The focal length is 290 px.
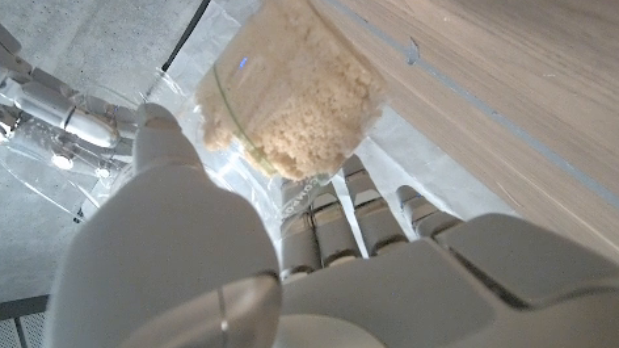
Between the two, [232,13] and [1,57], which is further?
[232,13]

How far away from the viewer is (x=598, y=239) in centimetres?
35.6

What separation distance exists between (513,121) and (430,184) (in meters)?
0.29

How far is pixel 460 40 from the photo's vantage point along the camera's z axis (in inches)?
10.14

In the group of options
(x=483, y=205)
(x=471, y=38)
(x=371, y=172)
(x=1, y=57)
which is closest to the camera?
(x=1, y=57)

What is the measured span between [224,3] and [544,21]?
34.43 inches

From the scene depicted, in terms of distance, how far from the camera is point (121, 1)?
0.82 metres

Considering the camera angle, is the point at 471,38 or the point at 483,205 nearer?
the point at 471,38

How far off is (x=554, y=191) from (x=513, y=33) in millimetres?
221

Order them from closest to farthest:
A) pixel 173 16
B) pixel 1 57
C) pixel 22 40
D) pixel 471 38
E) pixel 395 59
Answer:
1. pixel 1 57
2. pixel 471 38
3. pixel 395 59
4. pixel 22 40
5. pixel 173 16

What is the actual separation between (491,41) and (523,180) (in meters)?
0.23

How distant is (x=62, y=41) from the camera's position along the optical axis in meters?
0.78

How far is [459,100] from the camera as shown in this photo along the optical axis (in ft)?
1.15

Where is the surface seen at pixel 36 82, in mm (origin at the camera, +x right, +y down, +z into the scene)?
(-185, -57, 187)

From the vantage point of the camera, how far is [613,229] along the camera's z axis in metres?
0.31

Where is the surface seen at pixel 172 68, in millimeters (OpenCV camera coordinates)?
(-435, -303, 905)

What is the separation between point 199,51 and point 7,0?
17.35 inches

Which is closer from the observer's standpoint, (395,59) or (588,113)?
(588,113)

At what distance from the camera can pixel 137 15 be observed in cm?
86.8

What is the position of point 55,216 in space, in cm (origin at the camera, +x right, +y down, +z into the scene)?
(-100.2, 15.2, 108.2)

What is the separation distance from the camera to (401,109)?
576 millimetres

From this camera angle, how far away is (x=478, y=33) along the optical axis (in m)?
0.23

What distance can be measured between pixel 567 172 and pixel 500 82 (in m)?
0.11
